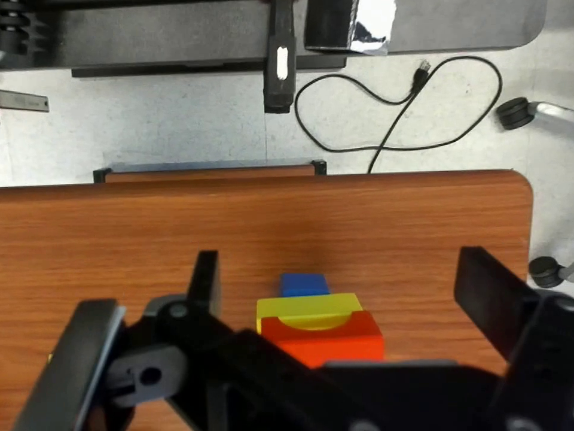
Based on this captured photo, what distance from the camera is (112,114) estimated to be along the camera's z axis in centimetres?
102.0

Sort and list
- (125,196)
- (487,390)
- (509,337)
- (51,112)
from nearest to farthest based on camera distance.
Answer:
(487,390), (509,337), (125,196), (51,112)

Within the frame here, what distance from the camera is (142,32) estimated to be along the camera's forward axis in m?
0.30

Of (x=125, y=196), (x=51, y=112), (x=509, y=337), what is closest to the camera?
(x=509, y=337)

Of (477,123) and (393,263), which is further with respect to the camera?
(477,123)

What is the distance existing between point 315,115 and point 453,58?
1.090 ft

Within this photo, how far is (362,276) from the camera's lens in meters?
0.31

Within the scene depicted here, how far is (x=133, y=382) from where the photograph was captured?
0.357ft

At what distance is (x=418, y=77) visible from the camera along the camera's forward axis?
101.8 centimetres

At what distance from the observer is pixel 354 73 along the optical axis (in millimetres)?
1018

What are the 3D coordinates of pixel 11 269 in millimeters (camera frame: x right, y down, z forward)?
(-192, 38, 296)

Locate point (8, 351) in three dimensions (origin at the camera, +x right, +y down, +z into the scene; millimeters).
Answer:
(-200, 98, 307)

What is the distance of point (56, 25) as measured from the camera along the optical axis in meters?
0.30

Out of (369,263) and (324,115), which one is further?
(324,115)

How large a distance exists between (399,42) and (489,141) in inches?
32.76

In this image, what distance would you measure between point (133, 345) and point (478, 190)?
259 millimetres

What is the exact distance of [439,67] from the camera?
3.338 ft

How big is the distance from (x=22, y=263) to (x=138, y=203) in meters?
0.09

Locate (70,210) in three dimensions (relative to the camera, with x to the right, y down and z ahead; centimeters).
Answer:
(-14.7, -0.3, 29.1)

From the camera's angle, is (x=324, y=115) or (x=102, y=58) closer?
(x=102, y=58)

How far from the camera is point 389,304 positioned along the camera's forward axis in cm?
31.2

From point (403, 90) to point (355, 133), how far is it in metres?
0.14
